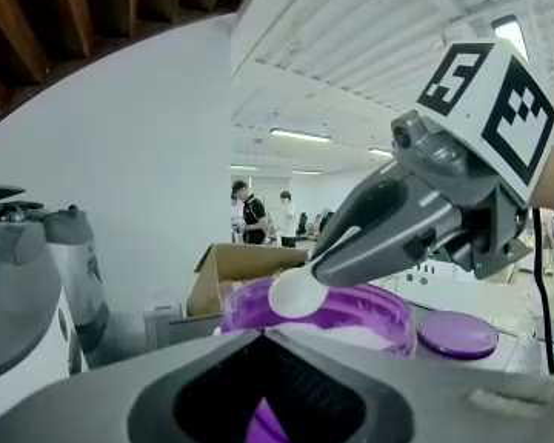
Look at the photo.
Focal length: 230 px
dist the spot at pixel (351,62) to the spot at pixel (45,146) (mm) = 2590
the white scoop at (294,293) distance from viewpoint (mm) = 178
the spot at pixel (114,240) depth estimate (mm) = 1110
the spot at pixel (45,146) distance from lens (mm) = 827
far object the spot at pixel (351,62) vs the spot at pixel (113,348) = spot at pixel (351,62)
